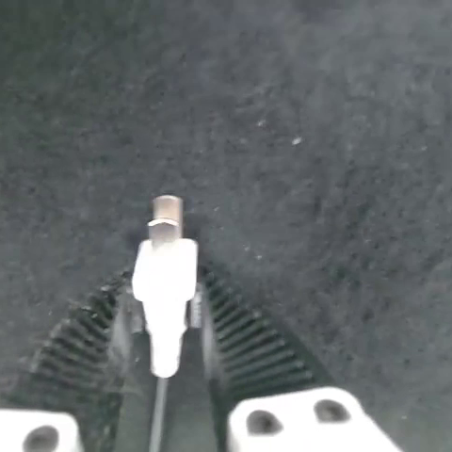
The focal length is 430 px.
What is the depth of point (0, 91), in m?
0.10
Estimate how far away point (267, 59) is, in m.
0.10
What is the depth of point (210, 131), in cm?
10.9
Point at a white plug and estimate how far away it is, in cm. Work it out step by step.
Pixel: (164, 306)
Endpoints: (132, 281), (194, 294)
Size in the image = sqrt((194 - 132)**2 + (294 - 281)**2) = 63 px
True size ~ 1.7 cm
Depth = focal length * true size / size in the image = 430 * 1.7 / 63 = 11.6 cm
